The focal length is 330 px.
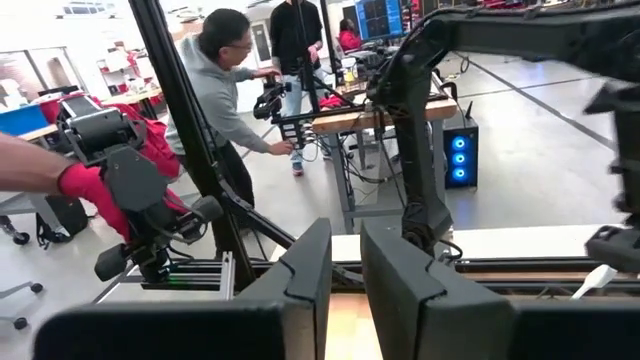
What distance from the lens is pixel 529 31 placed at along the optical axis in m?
0.326

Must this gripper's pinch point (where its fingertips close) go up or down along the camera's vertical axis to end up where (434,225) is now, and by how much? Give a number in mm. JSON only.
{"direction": "down", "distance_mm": 60}

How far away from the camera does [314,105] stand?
196.1 centimetres

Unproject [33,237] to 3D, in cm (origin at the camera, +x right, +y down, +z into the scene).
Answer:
(-279.3, 59.3, 316.1)

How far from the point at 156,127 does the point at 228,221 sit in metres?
2.251

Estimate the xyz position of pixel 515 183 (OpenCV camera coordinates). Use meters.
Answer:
(1.448, 0.047, 2.375)

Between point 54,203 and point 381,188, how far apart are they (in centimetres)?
288.9

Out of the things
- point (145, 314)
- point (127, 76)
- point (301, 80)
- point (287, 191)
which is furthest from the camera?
point (127, 76)

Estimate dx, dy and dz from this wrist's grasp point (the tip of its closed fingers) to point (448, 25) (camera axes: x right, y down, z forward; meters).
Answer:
(0.144, -0.198, 0.274)

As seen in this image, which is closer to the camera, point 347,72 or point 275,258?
point 275,258

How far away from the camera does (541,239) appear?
2.165 ft

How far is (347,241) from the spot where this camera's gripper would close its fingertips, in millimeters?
691

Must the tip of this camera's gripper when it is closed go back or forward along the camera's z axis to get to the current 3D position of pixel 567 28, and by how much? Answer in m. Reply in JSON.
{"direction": "forward", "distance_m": 0.192}

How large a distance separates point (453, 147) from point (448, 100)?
68.1 cm

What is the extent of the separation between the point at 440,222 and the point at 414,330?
1.678ft

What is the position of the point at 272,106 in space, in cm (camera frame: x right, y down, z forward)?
(-26.8, -41.2, 189.7)

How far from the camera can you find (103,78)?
13.943ft

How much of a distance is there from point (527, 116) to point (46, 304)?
14.852 feet

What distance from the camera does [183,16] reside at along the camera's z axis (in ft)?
17.071

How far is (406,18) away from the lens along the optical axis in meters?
2.777

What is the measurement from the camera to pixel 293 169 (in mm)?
3301

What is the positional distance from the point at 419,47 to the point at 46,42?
554.8cm

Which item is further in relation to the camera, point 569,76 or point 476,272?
point 569,76

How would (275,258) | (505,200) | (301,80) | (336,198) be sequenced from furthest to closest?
1. (336,198)
2. (505,200)
3. (301,80)
4. (275,258)

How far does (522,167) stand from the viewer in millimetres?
2560

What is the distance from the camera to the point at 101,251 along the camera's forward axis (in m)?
2.728
